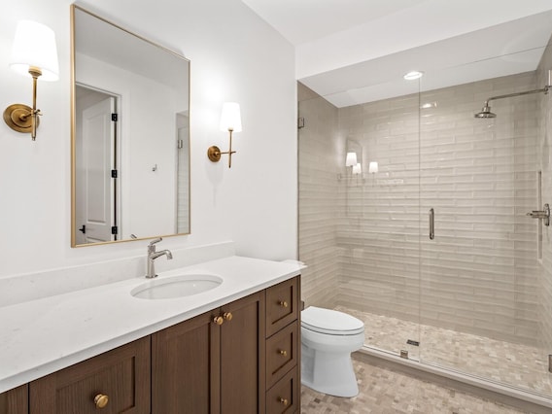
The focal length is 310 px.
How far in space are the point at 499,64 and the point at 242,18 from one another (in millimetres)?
1788

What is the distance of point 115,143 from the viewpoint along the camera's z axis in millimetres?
1411

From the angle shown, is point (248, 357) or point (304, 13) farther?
point (304, 13)

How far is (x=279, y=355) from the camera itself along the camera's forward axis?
4.94 feet

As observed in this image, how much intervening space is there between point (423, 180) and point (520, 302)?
1.10 meters

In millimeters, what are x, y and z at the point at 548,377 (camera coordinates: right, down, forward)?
(1662, 1040, 1947)

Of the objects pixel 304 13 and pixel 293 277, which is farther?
pixel 304 13

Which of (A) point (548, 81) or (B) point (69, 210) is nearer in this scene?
(B) point (69, 210)

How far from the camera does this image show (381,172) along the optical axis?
8.81 feet

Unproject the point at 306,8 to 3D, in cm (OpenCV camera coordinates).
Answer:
(21, -138, 219)

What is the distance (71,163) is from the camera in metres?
1.24

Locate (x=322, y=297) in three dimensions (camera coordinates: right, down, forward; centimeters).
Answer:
(41, 82, 284)

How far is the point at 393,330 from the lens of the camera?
257cm

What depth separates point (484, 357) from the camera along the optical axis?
2.27m

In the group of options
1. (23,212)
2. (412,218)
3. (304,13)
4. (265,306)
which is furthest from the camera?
(412,218)

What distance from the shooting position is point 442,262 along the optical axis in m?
2.61

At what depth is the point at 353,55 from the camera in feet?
7.95

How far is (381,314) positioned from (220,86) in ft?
7.28

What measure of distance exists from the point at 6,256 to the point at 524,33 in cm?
295

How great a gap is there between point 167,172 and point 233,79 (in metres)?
0.83

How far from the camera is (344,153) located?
2.80m

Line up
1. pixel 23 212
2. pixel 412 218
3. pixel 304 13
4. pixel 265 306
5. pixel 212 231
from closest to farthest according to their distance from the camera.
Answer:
pixel 23 212, pixel 265 306, pixel 212 231, pixel 304 13, pixel 412 218

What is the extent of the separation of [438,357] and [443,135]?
5.55ft
